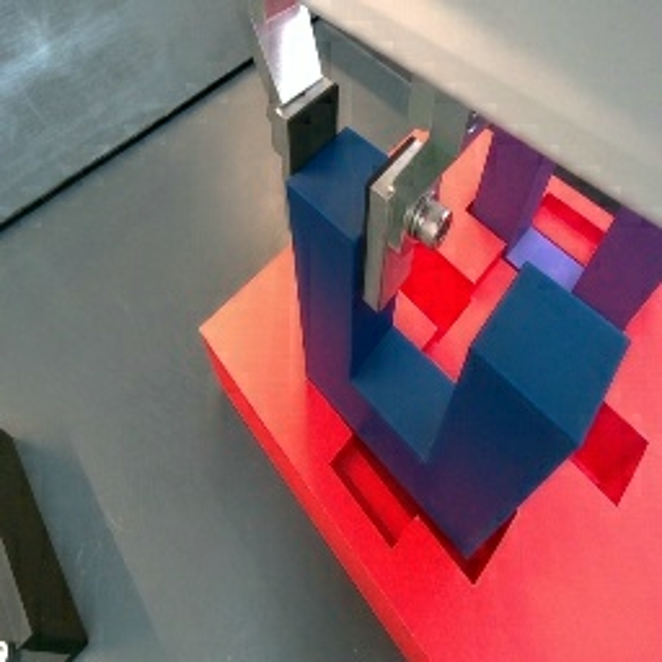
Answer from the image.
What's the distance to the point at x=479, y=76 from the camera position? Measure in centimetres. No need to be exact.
Approximately 7 cm.
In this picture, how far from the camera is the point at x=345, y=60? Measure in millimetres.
Approximately 429 mm.
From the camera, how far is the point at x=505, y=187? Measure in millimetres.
Approximately 235 mm.
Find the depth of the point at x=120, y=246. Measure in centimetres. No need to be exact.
Approximately 33 cm.
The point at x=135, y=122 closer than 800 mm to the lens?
Yes.
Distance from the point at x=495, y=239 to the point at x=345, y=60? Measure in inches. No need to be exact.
Approximately 10 in.
